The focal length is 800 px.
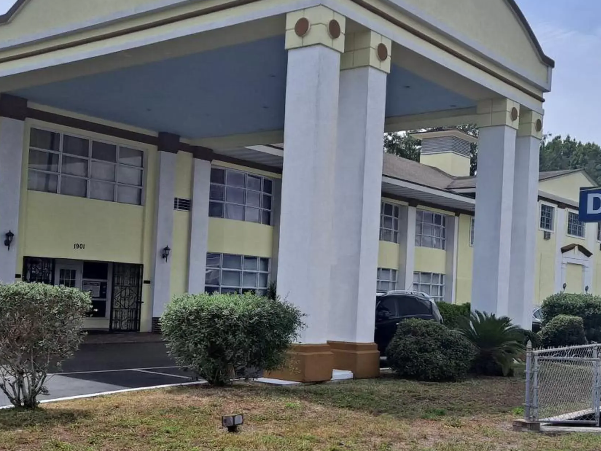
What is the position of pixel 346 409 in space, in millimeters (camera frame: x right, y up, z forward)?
(577, -2346, 10013)

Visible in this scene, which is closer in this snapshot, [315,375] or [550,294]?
[315,375]

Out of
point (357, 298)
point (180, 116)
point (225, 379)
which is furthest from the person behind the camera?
point (180, 116)

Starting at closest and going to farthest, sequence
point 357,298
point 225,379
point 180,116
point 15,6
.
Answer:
point 225,379, point 357,298, point 15,6, point 180,116

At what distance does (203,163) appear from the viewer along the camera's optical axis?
1033 inches

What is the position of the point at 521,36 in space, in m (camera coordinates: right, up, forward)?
(5.28, 4.51, 18.98)

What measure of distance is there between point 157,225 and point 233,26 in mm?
11228

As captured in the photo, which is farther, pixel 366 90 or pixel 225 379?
pixel 366 90

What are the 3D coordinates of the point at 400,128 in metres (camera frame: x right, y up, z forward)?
(2.83, 2.72, 22.59)

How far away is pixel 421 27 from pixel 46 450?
1151 cm

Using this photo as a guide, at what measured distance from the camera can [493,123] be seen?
18344 millimetres

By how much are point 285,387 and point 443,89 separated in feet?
30.3

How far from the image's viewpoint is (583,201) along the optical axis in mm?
20393

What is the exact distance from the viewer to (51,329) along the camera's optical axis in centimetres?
840

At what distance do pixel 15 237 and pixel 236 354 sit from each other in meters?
11.9

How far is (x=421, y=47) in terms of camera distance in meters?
15.7

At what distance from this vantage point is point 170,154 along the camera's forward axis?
2521 cm

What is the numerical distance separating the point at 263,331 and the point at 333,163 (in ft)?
11.9

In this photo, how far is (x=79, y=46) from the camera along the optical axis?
17.4 meters

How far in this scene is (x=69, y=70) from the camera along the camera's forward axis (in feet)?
59.9

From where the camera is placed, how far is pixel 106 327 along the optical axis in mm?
24607

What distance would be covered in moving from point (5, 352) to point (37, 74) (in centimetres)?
1206

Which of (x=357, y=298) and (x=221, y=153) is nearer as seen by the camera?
(x=357, y=298)
